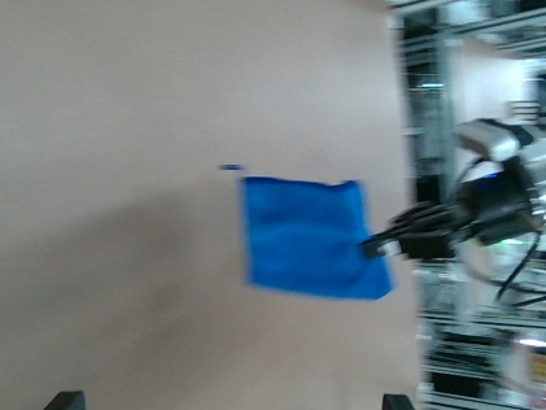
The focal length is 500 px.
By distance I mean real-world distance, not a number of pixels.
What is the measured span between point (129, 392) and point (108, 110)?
0.34m

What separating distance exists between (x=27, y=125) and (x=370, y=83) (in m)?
0.95

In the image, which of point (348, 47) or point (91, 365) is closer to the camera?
point (91, 365)

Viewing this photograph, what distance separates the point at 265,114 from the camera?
870mm

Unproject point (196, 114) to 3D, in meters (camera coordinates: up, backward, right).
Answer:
(0.127, -0.719, -0.109)

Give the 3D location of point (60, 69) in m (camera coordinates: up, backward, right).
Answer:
(0.144, -0.537, -0.226)

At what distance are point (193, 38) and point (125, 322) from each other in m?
0.40

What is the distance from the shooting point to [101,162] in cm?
57.6

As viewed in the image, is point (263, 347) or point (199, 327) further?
point (263, 347)

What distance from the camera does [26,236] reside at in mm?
494

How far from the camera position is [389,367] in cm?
134.4

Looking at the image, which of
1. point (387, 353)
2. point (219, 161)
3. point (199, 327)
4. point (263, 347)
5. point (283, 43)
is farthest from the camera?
point (387, 353)

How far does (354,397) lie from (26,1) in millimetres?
1004

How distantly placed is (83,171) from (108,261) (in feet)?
0.35

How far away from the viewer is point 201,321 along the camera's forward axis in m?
0.71

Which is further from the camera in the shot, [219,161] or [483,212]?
[219,161]

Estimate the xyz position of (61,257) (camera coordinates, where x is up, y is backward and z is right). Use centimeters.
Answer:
(-5.6, -52.4, -22.4)

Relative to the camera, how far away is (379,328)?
1.29 m

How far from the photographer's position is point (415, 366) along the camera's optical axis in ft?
5.02

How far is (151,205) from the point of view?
2.090ft

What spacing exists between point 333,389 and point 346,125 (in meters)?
0.58

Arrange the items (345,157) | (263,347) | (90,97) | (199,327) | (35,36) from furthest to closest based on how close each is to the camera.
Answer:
1. (345,157)
2. (263,347)
3. (199,327)
4. (90,97)
5. (35,36)

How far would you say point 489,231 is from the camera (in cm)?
50.0
